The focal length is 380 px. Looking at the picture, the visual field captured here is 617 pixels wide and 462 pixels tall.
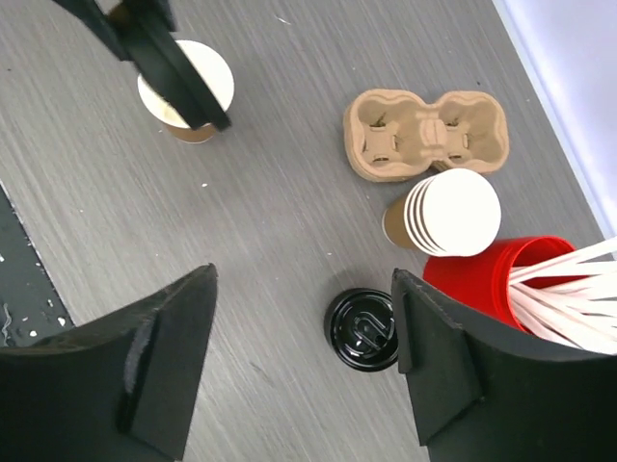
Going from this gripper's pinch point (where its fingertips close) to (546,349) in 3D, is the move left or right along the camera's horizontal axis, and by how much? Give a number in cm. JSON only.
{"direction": "right", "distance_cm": 4.5}

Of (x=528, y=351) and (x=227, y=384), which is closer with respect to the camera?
(x=528, y=351)

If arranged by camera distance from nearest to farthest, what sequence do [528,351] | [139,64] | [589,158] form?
1. [528,351]
2. [139,64]
3. [589,158]

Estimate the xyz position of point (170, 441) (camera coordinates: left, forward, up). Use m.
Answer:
(0.038, 0.101, -0.057)

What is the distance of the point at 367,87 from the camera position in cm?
50.9

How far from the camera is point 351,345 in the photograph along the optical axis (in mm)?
410

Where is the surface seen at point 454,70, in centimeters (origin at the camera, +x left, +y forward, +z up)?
(-21.0, 54.4, 23.2)

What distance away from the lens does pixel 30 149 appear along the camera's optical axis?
406 mm

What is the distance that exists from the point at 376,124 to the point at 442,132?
8.2 centimetres

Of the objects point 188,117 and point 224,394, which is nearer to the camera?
point 188,117

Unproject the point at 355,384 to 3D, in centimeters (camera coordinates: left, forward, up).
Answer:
(-5.7, 47.1, -19.3)

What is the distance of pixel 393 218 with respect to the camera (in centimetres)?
45.1

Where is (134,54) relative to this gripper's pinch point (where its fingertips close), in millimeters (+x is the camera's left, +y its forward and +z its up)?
(79, 24, 100)

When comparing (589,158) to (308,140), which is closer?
(308,140)

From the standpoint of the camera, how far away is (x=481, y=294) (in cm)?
39.2

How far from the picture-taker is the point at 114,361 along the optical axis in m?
0.07

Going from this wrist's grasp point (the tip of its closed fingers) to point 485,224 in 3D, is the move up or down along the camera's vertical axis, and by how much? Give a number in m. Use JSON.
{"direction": "up", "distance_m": 0.024}

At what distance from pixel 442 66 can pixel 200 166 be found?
0.37 meters

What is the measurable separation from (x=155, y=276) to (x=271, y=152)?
20.1cm

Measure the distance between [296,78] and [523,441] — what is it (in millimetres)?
485

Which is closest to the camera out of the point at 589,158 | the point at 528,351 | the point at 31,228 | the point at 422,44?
the point at 528,351

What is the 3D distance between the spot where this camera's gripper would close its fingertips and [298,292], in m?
0.32

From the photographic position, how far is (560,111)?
0.59 metres

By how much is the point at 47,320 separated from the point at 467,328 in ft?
1.48

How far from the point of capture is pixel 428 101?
53.0 cm

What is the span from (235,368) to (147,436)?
373 mm

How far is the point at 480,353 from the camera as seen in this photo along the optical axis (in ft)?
0.24
